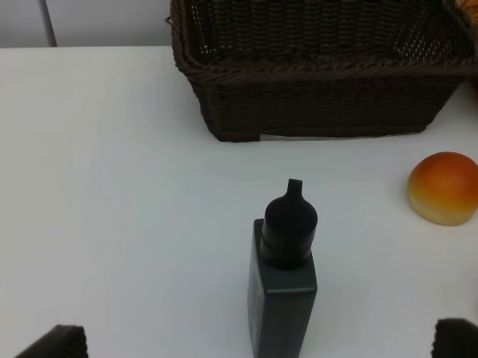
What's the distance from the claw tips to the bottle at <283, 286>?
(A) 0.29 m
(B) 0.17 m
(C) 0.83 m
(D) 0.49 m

B

